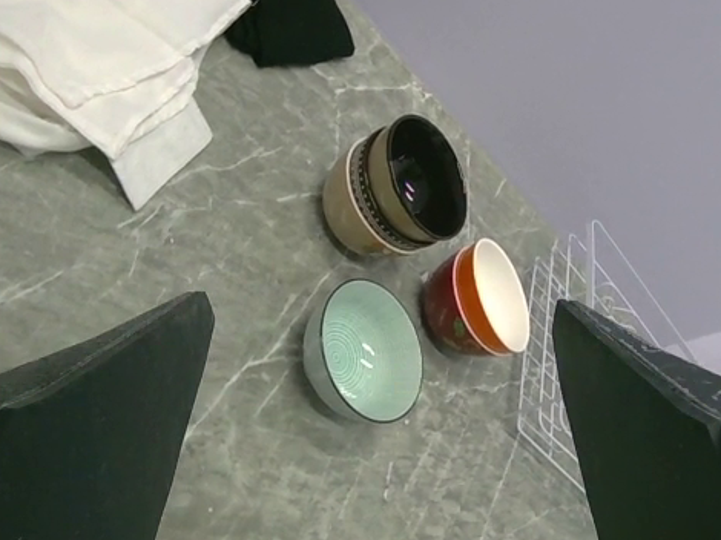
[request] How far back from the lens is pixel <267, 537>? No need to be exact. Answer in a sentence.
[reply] From the lens, pixel <267, 537> is about 42 centimetres away.
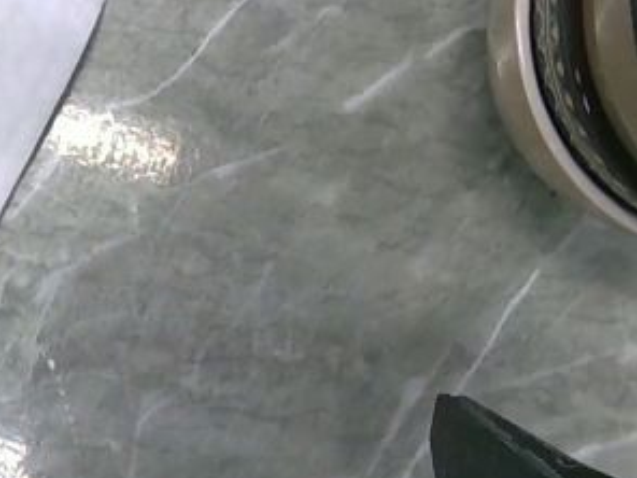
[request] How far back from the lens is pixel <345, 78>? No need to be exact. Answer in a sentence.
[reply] From the lens, pixel <345, 78> is about 26 centimetres away.
